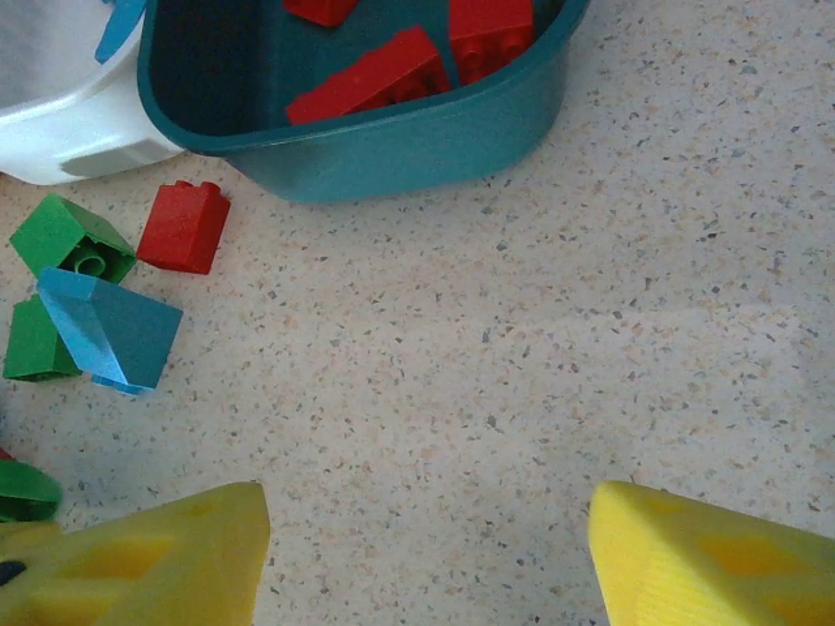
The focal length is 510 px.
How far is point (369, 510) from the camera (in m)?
0.189
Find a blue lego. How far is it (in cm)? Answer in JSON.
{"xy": [118, 333], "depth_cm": 20.9}
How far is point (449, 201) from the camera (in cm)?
21.4
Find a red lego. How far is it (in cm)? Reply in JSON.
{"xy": [187, 221], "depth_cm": 23.4}
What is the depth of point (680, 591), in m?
0.062
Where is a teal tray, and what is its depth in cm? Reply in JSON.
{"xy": [225, 64], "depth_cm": 22.9}
